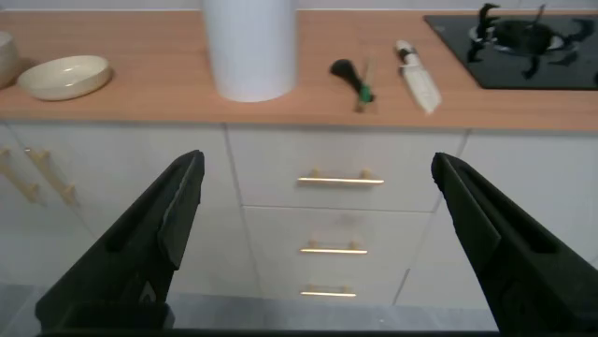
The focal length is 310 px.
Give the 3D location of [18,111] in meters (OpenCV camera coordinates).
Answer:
(-0.451, -0.091, 0.495)

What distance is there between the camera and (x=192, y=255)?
33.60 inches

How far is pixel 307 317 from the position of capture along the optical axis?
3.240 ft

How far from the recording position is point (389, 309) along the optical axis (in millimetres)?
997

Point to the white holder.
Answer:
(250, 47)

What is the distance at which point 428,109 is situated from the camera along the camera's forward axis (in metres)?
0.481

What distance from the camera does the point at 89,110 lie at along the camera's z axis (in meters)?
0.482

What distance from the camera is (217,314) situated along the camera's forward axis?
997 millimetres

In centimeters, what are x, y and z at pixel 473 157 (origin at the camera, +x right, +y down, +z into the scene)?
(30.4, -1.8, 53.2)

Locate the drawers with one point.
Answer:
(341,215)

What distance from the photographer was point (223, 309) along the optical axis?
100.5 cm

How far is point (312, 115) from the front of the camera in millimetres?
483
